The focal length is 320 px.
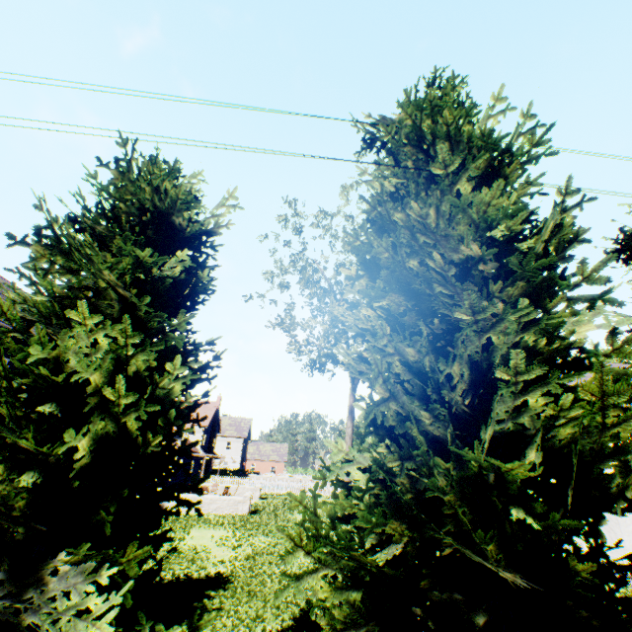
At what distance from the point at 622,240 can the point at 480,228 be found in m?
5.80

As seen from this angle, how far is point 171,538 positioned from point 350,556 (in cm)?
249

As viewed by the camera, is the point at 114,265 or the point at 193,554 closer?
the point at 114,265

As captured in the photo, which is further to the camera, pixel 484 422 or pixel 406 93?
pixel 406 93

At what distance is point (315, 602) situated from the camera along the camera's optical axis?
4.52 metres

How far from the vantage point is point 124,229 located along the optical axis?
4.64m

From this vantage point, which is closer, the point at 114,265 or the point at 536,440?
the point at 536,440

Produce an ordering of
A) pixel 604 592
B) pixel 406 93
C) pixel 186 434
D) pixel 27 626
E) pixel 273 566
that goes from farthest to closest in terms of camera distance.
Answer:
pixel 186 434
pixel 273 566
pixel 406 93
pixel 604 592
pixel 27 626

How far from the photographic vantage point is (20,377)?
3.55m

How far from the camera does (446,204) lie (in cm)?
489

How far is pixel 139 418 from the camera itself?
3922mm

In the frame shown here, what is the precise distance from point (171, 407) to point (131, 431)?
0.71m

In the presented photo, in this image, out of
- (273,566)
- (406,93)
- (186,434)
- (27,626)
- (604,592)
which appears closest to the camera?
(27,626)

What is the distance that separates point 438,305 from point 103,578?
15.1 ft

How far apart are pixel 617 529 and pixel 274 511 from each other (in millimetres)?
16911

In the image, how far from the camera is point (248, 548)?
1209cm

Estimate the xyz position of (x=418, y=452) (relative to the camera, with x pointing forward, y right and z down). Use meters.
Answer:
(3.64, 1.18, 1.57)

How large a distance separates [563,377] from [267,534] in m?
15.0

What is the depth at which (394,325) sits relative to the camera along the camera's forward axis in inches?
201

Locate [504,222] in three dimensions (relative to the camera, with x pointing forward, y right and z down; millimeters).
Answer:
(4207, 2504, -1242)

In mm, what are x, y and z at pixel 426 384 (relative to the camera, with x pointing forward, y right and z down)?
(4434, 1545, 963)

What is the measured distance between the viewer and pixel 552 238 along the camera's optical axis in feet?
15.1

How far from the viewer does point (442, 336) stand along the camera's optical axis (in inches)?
170
